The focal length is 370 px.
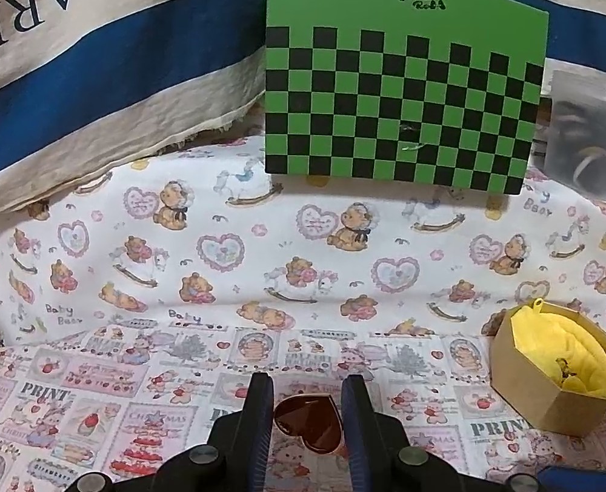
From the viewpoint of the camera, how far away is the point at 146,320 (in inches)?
12.09

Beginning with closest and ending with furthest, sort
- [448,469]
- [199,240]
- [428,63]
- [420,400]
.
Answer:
[448,469], [428,63], [420,400], [199,240]

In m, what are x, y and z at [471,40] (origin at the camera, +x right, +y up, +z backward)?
(0.097, 0.123, -0.179)

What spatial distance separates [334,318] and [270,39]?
0.710ft

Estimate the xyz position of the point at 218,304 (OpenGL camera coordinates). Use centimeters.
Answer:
(-6.9, -4.7, -29.8)

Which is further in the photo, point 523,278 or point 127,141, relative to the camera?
point 523,278

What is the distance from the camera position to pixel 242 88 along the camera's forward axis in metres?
0.273

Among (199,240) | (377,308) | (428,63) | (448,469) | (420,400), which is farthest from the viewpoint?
(377,308)

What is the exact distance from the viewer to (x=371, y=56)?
18.9 centimetres

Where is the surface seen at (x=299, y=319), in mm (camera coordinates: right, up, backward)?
(-3, -61, -303)

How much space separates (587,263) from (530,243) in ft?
0.252

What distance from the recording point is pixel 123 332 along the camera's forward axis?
0.294 m

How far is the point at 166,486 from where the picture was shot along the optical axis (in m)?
0.062

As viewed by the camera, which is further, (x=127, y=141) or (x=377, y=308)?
(x=377, y=308)

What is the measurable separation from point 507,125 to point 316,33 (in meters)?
0.128

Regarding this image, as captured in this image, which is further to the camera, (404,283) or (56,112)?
(404,283)

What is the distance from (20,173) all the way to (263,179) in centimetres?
19.0

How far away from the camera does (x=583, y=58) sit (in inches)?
10.51

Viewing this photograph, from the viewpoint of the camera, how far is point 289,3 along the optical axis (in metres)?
0.176

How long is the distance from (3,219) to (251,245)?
0.813 ft

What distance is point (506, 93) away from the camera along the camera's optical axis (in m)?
0.192

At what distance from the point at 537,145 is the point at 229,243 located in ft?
1.050

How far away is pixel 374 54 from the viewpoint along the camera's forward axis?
189 millimetres
